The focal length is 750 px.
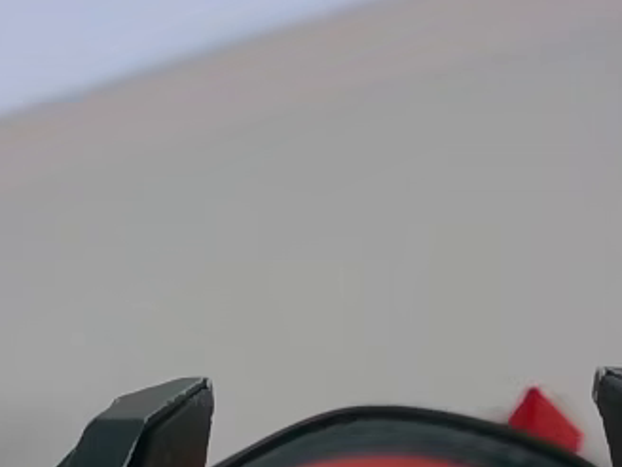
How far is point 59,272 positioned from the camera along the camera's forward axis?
0.392m

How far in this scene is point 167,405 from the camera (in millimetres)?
83

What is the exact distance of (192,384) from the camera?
0.311 feet

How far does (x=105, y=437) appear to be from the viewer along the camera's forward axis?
7.3cm

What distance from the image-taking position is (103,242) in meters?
0.405

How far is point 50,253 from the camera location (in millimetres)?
417
